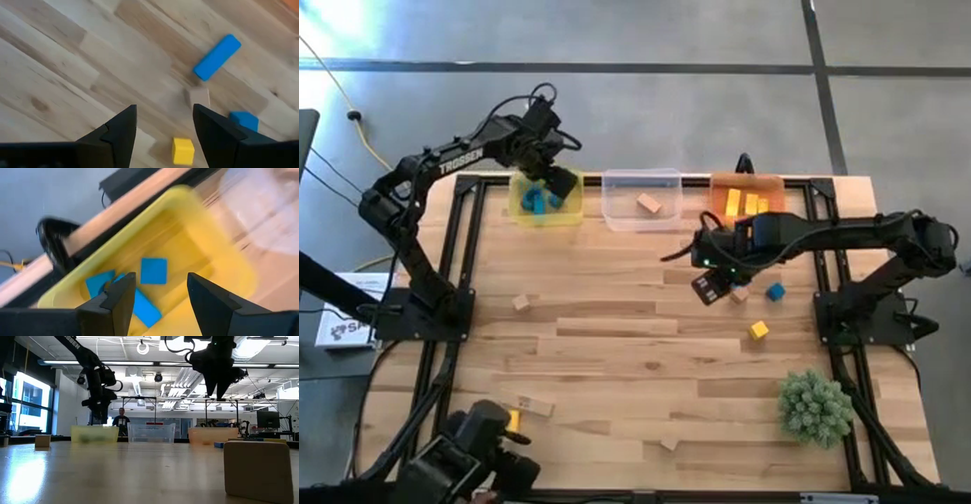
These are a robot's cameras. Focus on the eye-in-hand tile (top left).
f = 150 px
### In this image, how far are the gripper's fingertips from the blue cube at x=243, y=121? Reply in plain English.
That's about 17.5 cm.

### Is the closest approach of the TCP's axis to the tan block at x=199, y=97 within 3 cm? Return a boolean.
False

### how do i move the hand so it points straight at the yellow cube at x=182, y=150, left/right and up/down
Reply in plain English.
Move the gripper 3.7 cm right and 12.4 cm down.

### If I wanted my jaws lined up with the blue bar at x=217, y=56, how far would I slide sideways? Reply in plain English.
It's 8.6 cm right.

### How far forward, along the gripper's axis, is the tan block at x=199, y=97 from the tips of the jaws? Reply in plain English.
10.5 cm along the approach axis.

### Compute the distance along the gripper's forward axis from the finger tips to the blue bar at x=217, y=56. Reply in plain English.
About 12.9 cm.

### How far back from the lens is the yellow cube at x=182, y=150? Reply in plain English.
I'd estimate 23.5 cm.

